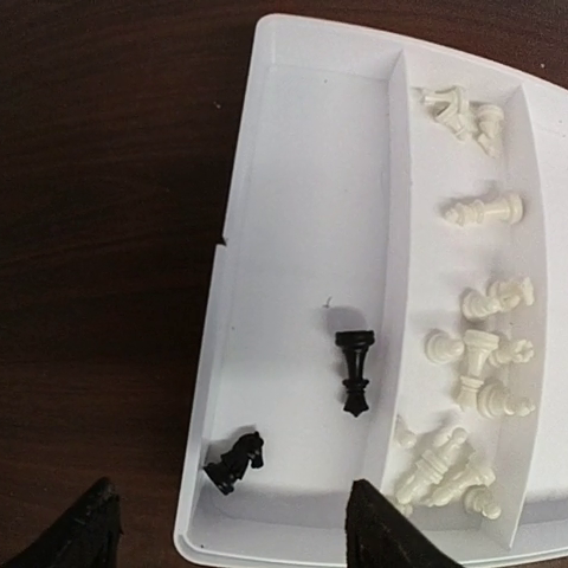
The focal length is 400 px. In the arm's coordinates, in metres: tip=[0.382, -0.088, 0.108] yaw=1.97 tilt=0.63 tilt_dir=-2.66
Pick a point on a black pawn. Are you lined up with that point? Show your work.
Black pawn: at (354, 343)
Going straight down, the gripper lands at: (245, 444)
Offset right in the picture ≈ 0.050 m
Offset up in the picture ≈ 0.047 m
Picture right, in the arm's axes = (cos(yaw), sin(yaw)) = (cos(1.97), sin(1.97)) = (-0.389, 0.921)
Picture up, in the arm's axes = (-sin(yaw), cos(yaw)) = (-0.921, -0.389)
Move = offset right · picture right + offset up · picture up = 0.050 · (-0.389, 0.921) + 0.047 · (-0.921, -0.389) = (-0.063, 0.028) m
New position = tip + move = (0.382, -0.088) + (-0.063, 0.028) = (0.319, -0.060) m
Length of the move = √((-0.063)² + 0.028²) = 0.069 m
Lined up (within 0.02 m)? 0.069 ≥ 0.02, so no
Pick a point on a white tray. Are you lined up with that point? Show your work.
White tray: at (341, 243)
Going straight down, the gripper lands at: (245, 444)
Offset right in the picture ≈ 0.049 m
Offset up in the picture ≈ 0.099 m
Picture right, in the arm's axes = (cos(yaw), sin(yaw)) = (cos(1.97), sin(1.97)) = (-0.389, 0.921)
Picture up, in the arm's axes = (-sin(yaw), cos(yaw)) = (-0.921, -0.389)
Move = offset right · picture right + offset up · picture up = 0.049 · (-0.389, 0.921) + 0.099 · (-0.921, -0.389) = (-0.110, 0.007) m
New position = tip + move = (0.382, -0.088) + (-0.110, 0.007) = (0.272, -0.081) m
Length of the move = √((-0.110)² + 0.007²) = 0.110 m
Lined up (within 0.02 m)? 0.110 ≥ 0.02, so no
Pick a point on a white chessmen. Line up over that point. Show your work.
White chessmen: at (507, 207)
Going straight down, the gripper lands at: (245, 444)
Offset right in the picture ≈ 0.147 m
Offset up in the picture ≈ 0.118 m
Picture right, in the arm's axes = (cos(yaw), sin(yaw)) = (cos(1.97), sin(1.97)) = (-0.389, 0.921)
Picture up, in the arm's axes = (-sin(yaw), cos(yaw)) = (-0.921, -0.389)
Move = offset right · picture right + offset up · picture up = 0.147 · (-0.389, 0.921) + 0.118 · (-0.921, -0.389) = (-0.166, 0.089) m
New position = tip + move = (0.382, -0.088) + (-0.166, 0.089) = (0.216, 0.001) m
Length of the move = √((-0.166)² + 0.089²) = 0.188 m
Lined up already (within 0.02 m)? 0.188 ≥ 0.02, so no
